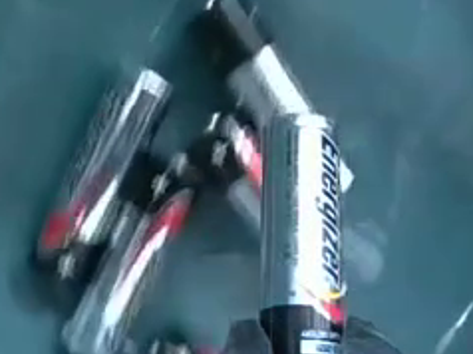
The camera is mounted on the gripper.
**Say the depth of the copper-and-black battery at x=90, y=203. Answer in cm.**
14 cm

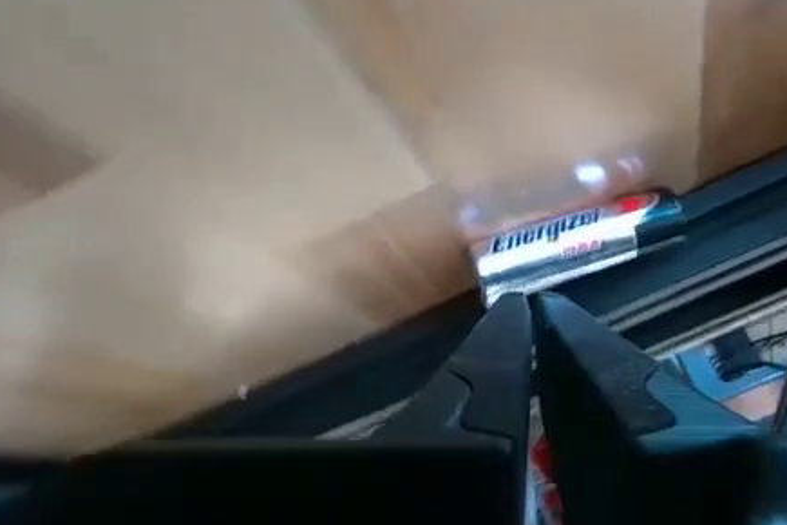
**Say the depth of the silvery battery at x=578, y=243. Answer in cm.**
13 cm

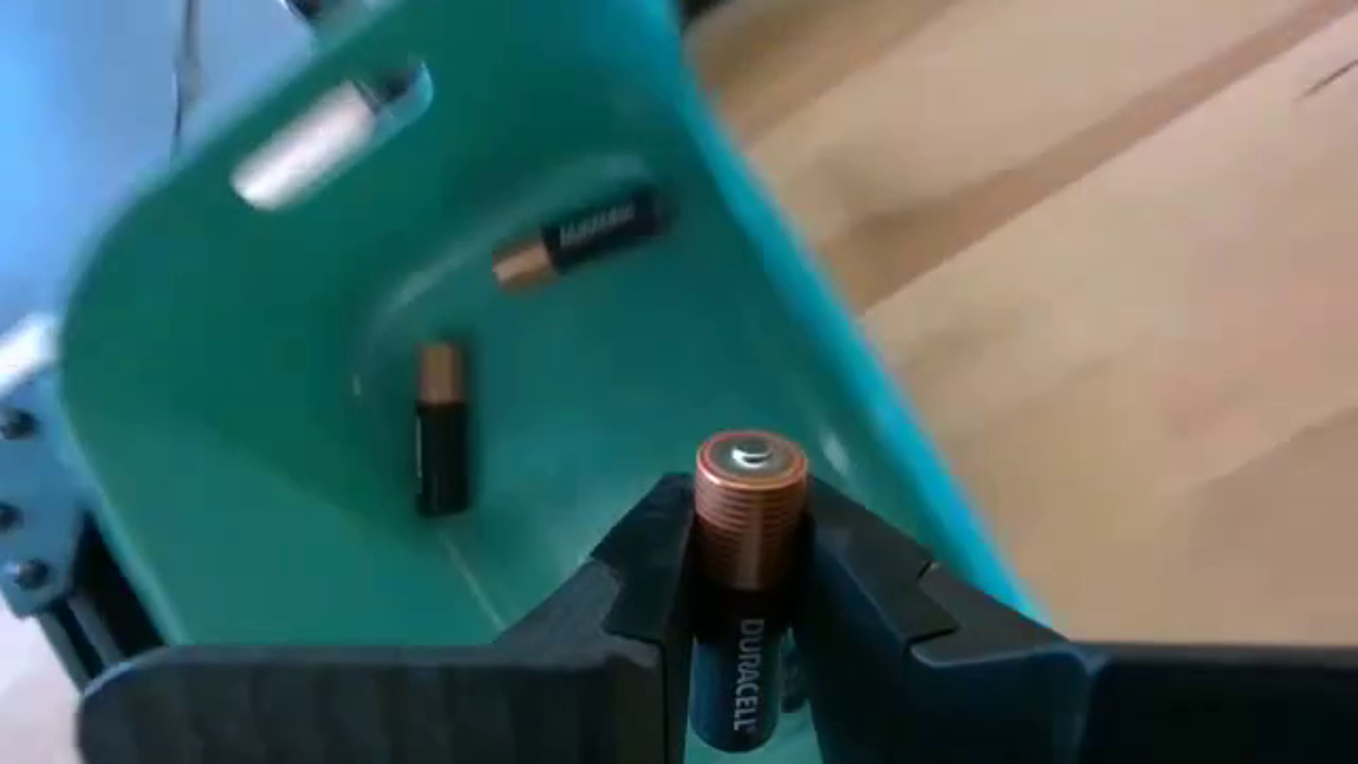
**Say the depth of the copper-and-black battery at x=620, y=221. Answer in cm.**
18 cm

